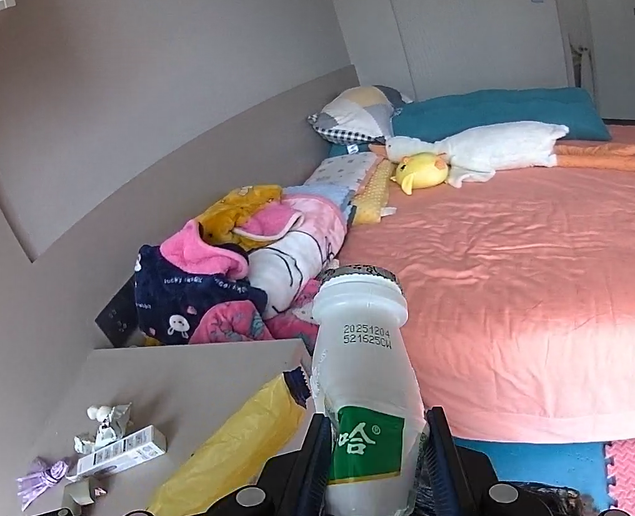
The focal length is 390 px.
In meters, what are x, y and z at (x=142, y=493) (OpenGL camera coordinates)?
(-0.209, -0.247, -0.338)

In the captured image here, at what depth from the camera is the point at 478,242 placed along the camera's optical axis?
1007mm

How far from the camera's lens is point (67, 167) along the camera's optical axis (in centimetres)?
66.5

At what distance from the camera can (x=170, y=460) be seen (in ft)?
1.209

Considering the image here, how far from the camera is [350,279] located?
123 mm

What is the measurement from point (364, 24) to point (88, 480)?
9.575 ft

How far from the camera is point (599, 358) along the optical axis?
0.638 metres

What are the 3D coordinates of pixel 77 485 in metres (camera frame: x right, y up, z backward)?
(-0.305, -0.248, -0.336)

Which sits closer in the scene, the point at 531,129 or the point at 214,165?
the point at 214,165

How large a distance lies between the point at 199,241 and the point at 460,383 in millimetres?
632

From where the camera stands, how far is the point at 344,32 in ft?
8.241

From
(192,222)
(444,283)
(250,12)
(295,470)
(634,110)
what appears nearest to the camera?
(295,470)

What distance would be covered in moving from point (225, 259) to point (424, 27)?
2.499 meters

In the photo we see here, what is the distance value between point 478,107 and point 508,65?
1.159m

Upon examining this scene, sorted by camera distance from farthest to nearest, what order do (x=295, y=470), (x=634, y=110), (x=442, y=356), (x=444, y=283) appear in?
(x=634, y=110), (x=444, y=283), (x=442, y=356), (x=295, y=470)

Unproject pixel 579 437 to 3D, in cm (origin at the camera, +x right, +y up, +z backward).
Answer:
(68.0, -45.2, -75.2)

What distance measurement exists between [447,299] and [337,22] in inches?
94.12

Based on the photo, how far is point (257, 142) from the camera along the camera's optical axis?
4.471ft

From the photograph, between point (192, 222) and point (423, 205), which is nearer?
point (192, 222)

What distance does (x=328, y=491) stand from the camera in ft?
0.251

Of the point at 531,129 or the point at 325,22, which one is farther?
the point at 325,22

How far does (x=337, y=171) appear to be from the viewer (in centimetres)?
158.7

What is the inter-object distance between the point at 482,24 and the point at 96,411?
2.942 m
